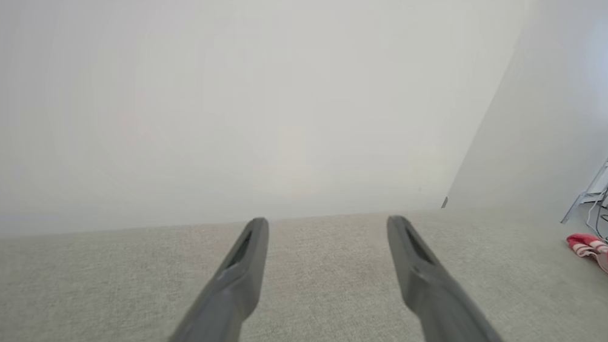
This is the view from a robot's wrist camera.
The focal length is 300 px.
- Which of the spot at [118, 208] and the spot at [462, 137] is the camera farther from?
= spot at [462, 137]
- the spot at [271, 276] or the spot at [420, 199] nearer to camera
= spot at [271, 276]
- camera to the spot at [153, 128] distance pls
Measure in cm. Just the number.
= 39.0
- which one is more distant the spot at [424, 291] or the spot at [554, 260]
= spot at [554, 260]
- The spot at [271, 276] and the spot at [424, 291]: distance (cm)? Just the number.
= 20.0
